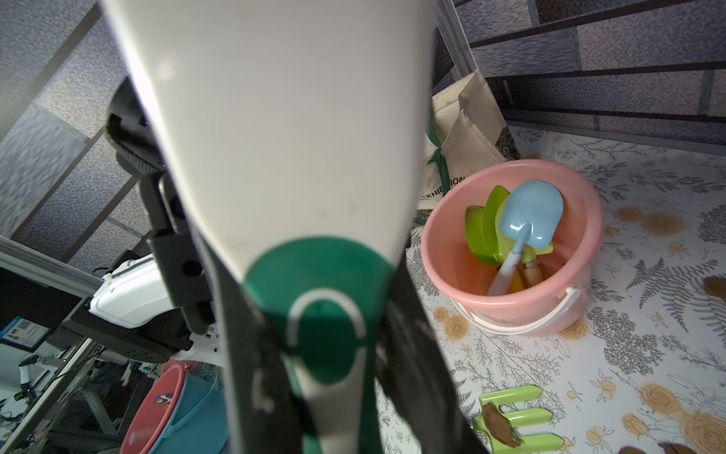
**Question:** Between the spot at pixel (632, 397) and the spot at pixel (523, 337), how far is it? [millimetres] Roughly is fine. Number only.
**Answer:** 126

**Question:** How far is the spot at pixel (86, 311) located from the spot at pixel (563, 369)? [millimetres] Roughly is fine. Number only.
**Answer:** 596

**Question:** Next, the distance between the spot at pixel (505, 128) and the spot at pixel (439, 101). [millimetres] Roughly is fine. Number only.
**Answer:** 158

**Question:** Which lies at the greater depth: the spot at pixel (632, 397) or the spot at pixel (563, 369)?
**Answer:** spot at pixel (563, 369)

**Question:** Looking at this photo, what's the depth of the spot at pixel (523, 337)? [millimetres] Roughly is fine. Number only.
**Answer:** 406

**Question:** What is the range offset of the spot at pixel (439, 101) behind the spot at pixel (86, 311)? [millimetres] Roughly is fine. Number only.
**Answer:** 276

**Question:** Could you estimate how far the spot at pixel (514, 438) is from the camera? [millimetres] Roughly is fine. Number only.
**Answer:** 347

